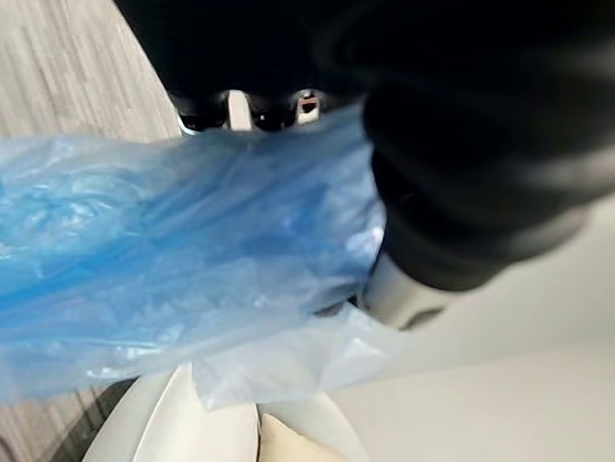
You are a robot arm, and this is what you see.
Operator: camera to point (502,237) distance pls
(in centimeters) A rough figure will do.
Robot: around 6 centimeters
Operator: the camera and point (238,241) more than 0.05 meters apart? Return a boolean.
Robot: true
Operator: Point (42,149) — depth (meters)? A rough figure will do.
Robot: around 0.14 meters
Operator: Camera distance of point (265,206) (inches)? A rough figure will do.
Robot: around 5 inches
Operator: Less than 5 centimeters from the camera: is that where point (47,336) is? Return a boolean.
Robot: false
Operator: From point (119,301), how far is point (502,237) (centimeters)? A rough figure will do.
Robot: around 10 centimeters
